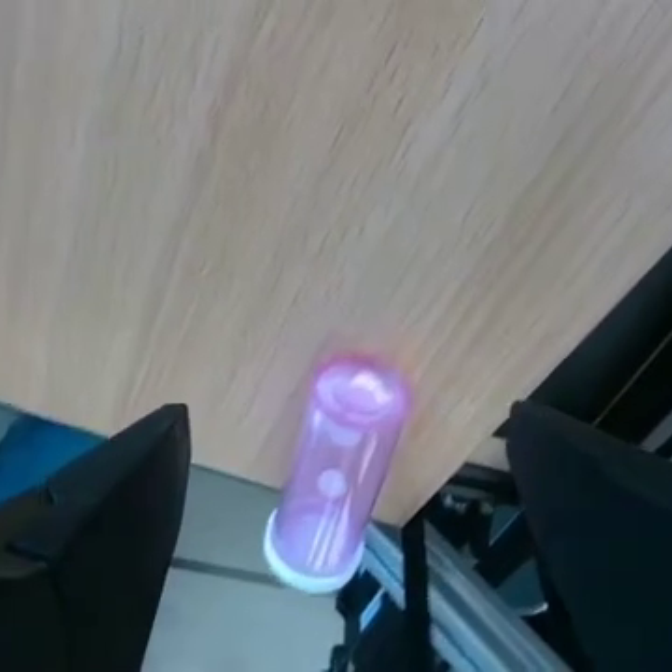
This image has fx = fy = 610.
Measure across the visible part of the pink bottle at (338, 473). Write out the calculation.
Real span ≈ 2.3 cm
Edge pixels: (296, 460), (379, 487)
Span in pixels = √((379 − 296)² + (487 − 460)²) = 87 px
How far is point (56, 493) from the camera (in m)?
0.072
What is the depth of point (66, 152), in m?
0.117
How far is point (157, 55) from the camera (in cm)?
10.4
